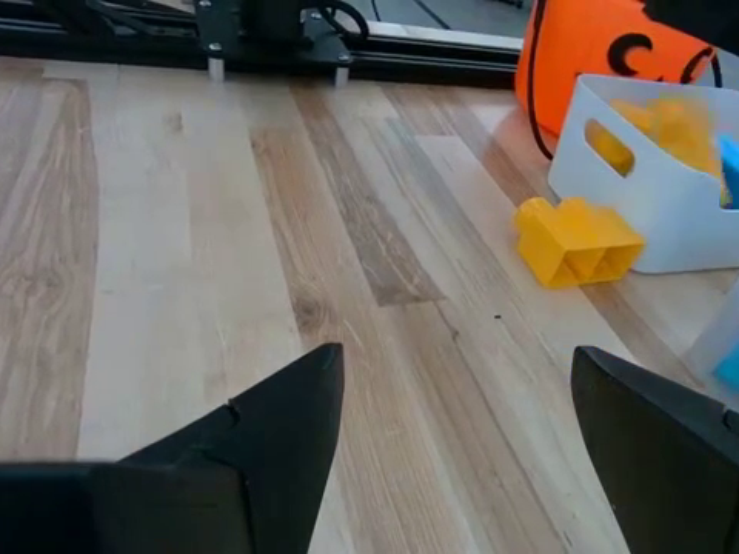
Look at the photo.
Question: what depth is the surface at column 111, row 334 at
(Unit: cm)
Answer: ~22.9 centimetres

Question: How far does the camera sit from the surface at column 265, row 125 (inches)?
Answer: ~15.3 inches

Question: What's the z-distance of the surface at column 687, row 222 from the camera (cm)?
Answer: ~28.9 centimetres

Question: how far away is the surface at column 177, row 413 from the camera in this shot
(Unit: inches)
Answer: ~8.1 inches

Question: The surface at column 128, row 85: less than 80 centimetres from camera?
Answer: Yes

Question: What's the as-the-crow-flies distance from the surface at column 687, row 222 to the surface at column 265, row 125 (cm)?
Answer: ~29.9 centimetres

